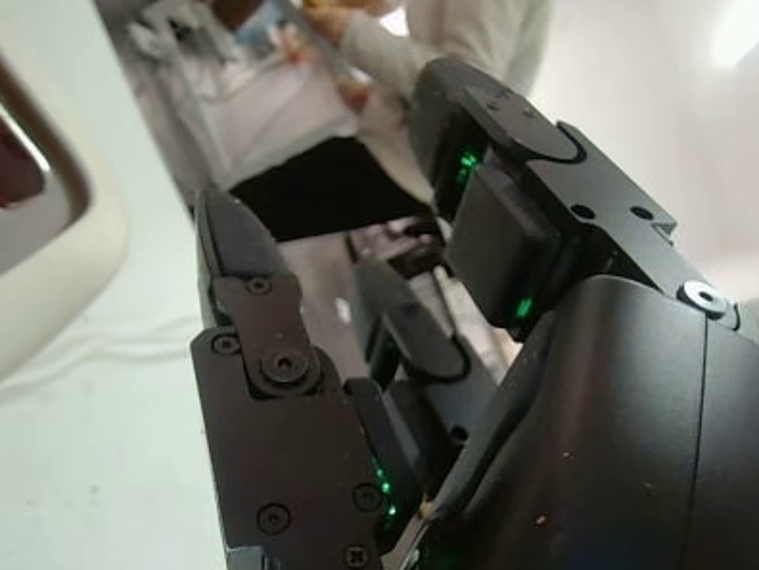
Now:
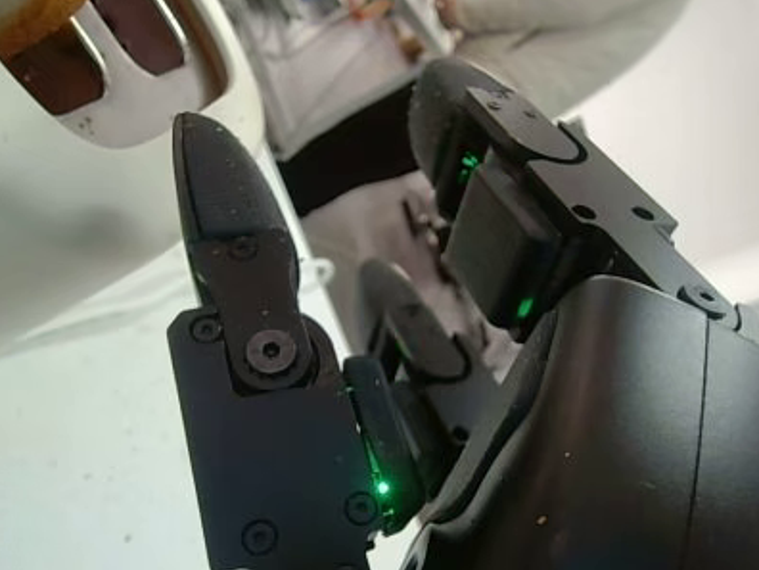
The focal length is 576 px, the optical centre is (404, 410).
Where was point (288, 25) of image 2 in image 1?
[223, 69]
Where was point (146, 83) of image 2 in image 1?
out of view
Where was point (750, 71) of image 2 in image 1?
[667, 113]
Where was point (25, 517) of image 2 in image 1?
out of view
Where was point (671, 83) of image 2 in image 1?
[595, 124]
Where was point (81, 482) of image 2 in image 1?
out of view
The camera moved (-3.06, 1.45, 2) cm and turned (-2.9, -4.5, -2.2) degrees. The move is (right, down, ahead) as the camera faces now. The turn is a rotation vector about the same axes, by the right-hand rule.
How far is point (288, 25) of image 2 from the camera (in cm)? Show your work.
Same point in image 1: (223, 69)
Lens distortion: small
Corrected for the turn = (223, 69) rotated by (2.9, 4.5, 2.2) degrees = (280, 30)
Shift in x = 280 - 288 = -8 px, too small to triangulate
Depth by eye ≈ 252.0 cm
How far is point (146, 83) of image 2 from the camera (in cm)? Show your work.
Same point in image 1: out of view, so can't triangulate
Depth by eye ≈ 13.1 cm
